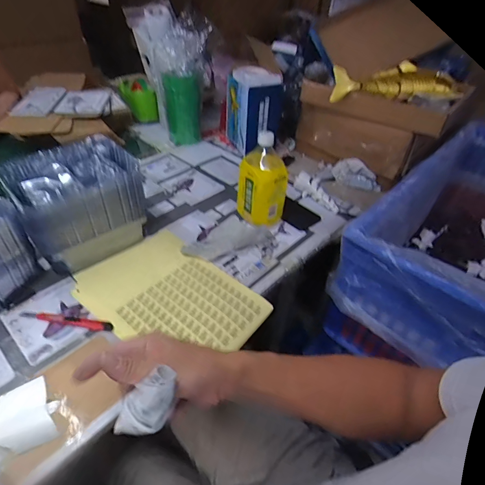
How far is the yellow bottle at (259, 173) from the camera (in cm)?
71.0
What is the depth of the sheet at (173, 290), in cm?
57.4
